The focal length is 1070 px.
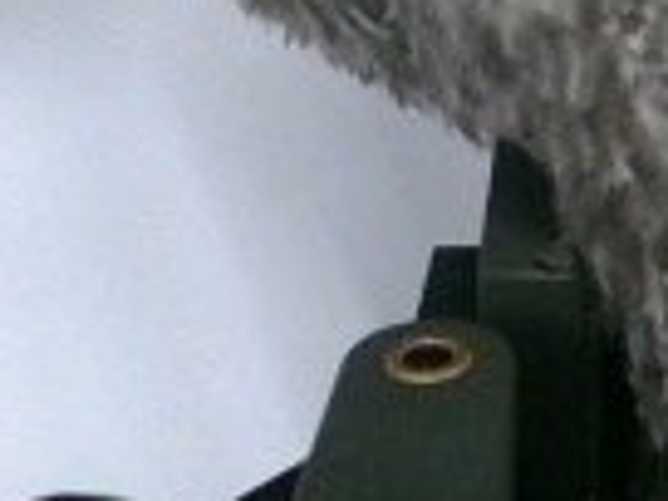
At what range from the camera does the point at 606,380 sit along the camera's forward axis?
0.080m

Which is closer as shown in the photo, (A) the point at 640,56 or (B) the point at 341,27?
(A) the point at 640,56

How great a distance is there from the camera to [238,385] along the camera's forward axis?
17.3cm

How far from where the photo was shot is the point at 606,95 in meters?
0.076

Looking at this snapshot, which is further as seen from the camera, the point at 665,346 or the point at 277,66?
the point at 277,66

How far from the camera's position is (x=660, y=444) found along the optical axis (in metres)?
0.077

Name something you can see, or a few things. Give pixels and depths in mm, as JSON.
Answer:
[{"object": "grey cloth", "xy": [631, 31], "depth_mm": 74}]

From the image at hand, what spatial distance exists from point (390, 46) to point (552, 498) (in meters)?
0.044

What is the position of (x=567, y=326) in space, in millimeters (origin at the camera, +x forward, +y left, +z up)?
(77, -17, -6)

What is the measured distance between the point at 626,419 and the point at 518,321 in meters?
0.012

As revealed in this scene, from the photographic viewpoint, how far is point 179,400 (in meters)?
0.176

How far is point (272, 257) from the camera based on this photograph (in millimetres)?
178

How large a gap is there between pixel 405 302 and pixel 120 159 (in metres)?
0.060

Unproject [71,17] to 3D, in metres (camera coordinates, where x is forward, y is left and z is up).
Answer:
(0.211, 0.047, 0.044)

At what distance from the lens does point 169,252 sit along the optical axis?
18.6 centimetres

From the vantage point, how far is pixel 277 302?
0.175 m

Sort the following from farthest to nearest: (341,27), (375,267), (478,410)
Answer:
1. (375,267)
2. (341,27)
3. (478,410)
